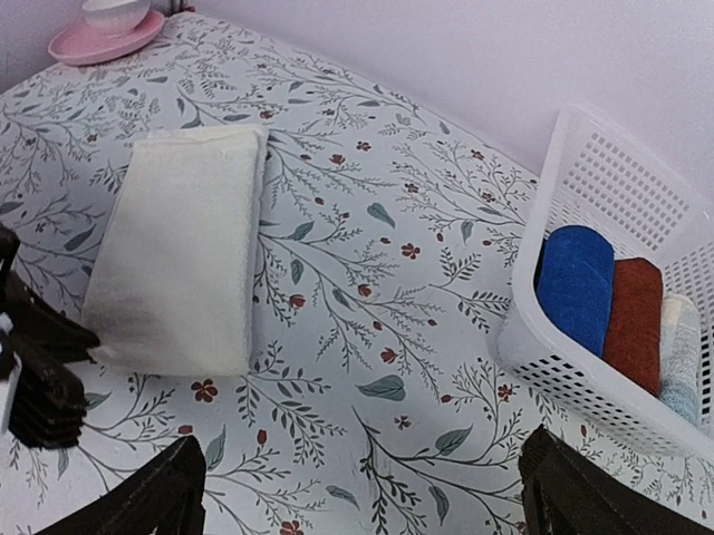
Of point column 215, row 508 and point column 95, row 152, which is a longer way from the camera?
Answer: Point column 95, row 152.
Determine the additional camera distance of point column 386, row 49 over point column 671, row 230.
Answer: 3.9 in.
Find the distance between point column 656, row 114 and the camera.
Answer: 12.7 in.
